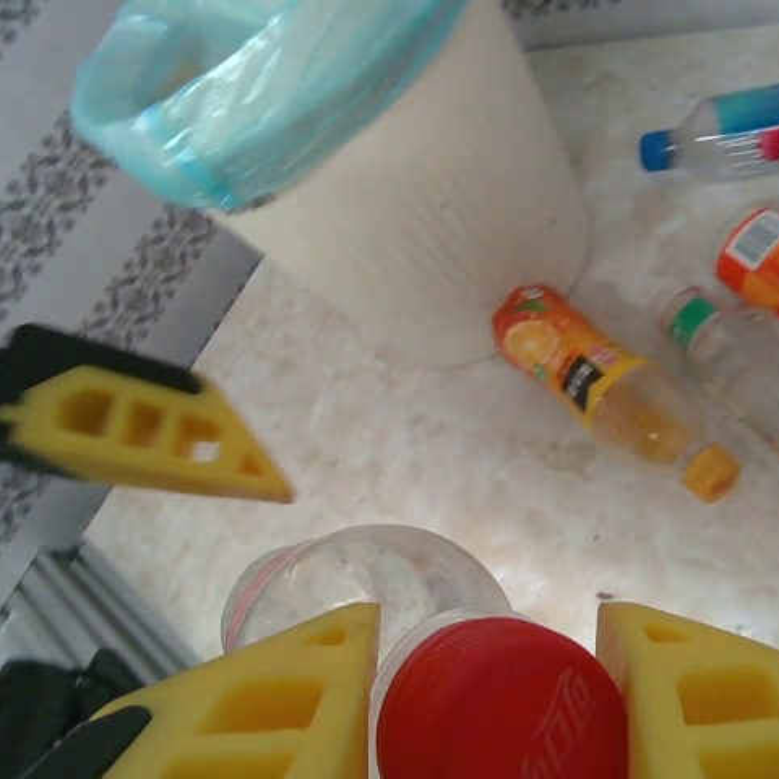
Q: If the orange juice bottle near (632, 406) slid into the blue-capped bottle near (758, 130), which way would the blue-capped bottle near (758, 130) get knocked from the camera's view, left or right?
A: Right
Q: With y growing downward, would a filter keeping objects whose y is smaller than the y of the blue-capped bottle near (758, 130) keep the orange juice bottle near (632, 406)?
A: No
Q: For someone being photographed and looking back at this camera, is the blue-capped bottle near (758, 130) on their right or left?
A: Left
